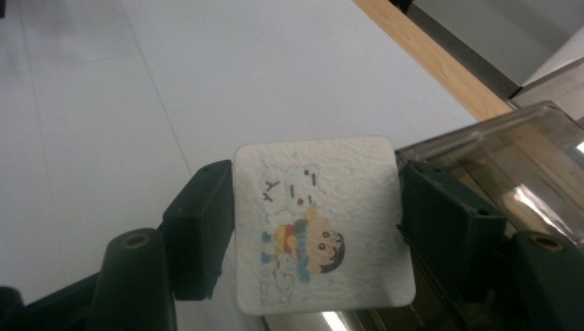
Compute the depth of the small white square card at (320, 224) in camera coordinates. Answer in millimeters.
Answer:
84 millimeters or so.
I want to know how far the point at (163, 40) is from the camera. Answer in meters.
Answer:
Maybe 0.311 meters.
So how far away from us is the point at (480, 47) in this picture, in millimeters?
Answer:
1434 millimeters from the camera.
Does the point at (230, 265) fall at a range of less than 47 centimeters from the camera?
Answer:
yes
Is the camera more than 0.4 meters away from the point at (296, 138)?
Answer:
no
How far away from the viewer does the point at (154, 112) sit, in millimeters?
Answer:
It's 259 millimeters away.
